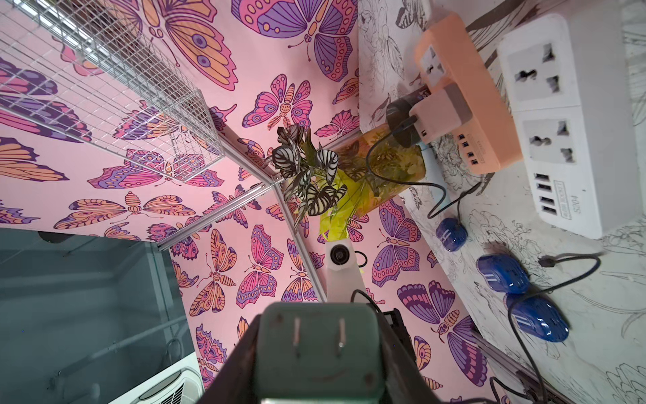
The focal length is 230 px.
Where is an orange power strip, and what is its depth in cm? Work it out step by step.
Location: (472, 87)
Edge pixels: (430, 26), (502, 168)
Size in the image = sqrt((502 - 430)^2 + (168 - 26)^2) = 159 px
Physical size ≈ 15.4 cm
Depth = focal length * physical size / size in the image = 230 * 15.4 / 159 = 22.3 cm
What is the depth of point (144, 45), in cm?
36.5
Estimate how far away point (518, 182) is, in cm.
25.8
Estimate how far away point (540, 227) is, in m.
0.259
